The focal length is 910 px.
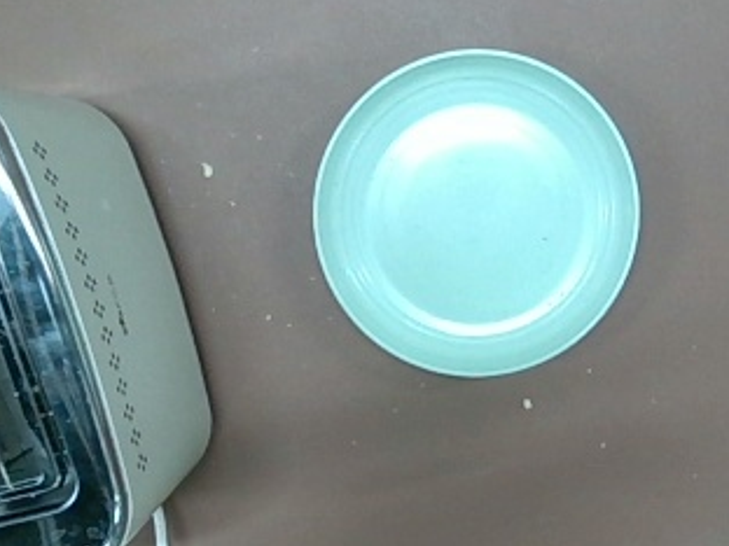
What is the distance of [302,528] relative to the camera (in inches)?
23.80

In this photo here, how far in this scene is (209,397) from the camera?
1.969ft

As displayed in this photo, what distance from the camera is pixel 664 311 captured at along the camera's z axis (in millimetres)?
569

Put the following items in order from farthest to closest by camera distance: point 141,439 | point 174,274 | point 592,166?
point 174,274
point 592,166
point 141,439

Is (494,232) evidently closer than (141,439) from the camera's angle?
No

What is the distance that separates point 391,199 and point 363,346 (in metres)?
0.097

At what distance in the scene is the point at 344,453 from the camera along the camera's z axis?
59.7 cm

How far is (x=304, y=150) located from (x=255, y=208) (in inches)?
1.90

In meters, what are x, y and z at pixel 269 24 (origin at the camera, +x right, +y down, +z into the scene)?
(-0.057, -0.151, 0.572)

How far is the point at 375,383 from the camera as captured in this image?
0.590m

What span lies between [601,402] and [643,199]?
0.440 feet

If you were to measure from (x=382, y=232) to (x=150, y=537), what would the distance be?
0.259m

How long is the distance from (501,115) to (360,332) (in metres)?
0.163

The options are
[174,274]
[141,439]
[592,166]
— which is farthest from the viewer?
[174,274]

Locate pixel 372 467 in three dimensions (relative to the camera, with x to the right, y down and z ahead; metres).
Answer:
(0.006, 0.130, 0.596)

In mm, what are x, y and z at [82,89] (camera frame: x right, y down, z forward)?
(-173, -112, 586)

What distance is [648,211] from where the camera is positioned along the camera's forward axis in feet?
1.850

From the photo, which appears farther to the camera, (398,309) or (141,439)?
(398,309)

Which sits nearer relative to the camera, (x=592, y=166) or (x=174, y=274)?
(x=592, y=166)

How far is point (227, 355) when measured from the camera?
59.6cm

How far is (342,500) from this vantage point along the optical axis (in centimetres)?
60.0

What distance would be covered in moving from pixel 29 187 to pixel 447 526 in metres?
0.340

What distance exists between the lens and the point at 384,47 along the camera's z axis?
0.568 m
